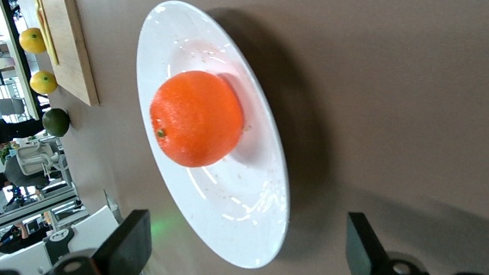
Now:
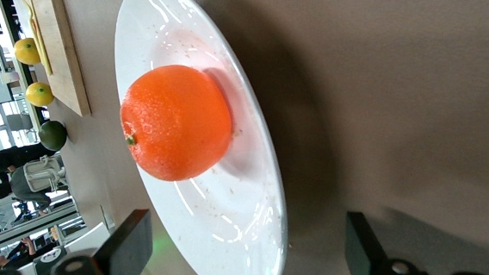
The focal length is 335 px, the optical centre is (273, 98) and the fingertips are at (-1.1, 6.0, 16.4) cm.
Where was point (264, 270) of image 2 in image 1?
[268, 241]
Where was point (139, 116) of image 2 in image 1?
[169, 114]
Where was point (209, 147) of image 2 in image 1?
[225, 140]
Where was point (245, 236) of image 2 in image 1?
[252, 214]
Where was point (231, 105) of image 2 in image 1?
[242, 105]
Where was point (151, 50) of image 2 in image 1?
[171, 54]
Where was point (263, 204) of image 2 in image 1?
[268, 187]
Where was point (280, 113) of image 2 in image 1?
[283, 113]
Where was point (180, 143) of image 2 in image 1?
[203, 137]
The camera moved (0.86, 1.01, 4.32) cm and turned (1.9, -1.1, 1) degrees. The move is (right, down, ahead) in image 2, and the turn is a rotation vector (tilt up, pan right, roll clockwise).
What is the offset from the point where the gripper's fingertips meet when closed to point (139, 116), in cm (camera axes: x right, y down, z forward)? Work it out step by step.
In image 1: (169, 114)
Lens distortion: small
Corrected for the turn = (169, 114) rotated by (-1.9, 1.1, -1) degrees = (176, 127)
Shift in x = 176 - 139 = 37 px
Pixels from centre = 176 - 273 = -97 px
Depth = (focal length * move right - pixels from centre * move ahead) / shift = (335 * 0.86 - (-97) * 4.32) / 37 = (288.1 - (-419.04)) / 37 = 707.14 / 37 = 19.1 cm
Right of the camera = (x - centre x) * depth / focal length = (139 - 273) * 19.1 / 335 = -7.6 cm
Down from the camera = (y - centre y) * depth / focal length = (116 - 98) * 19.1 / 335 = 1.0 cm
Offset = (right, down, depth) - fingertips = (-7.6, 1.0, 19.1) - (-1.1, 6.0, 16.4) = (-6.5, -5.0, 2.7) cm
Between the fingers? no
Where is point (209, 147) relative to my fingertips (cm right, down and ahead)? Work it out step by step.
In image 1: (225, 140)
Lens distortion: small
Corrected for the turn = (225, 140) rotated by (-1.9, 1.1, -1) degrees = (232, 152)
Shift in x = 232 - 209 = 23 px
Pixels from centre = 232 - 273 = -41 px
Depth = (focal length * move right - pixels from centre * move ahead) / shift = (335 * 0.86 - (-41) * 4.32) / 23 = (288.1 - (-177.12)) / 23 = 465.22 / 23 = 20.2 cm
Right of the camera = (x - centre x) * depth / focal length = (209 - 273) * 20.2 / 335 = -3.9 cm
Down from the camera = (y - centre y) * depth / focal length = (147 - 98) * 20.2 / 335 = 3.0 cm
Offset = (right, down, depth) - fingertips = (-3.9, 3.0, 20.2) - (-1.1, 6.0, 16.4) = (-2.8, -3.0, 3.8) cm
Between the fingers? no
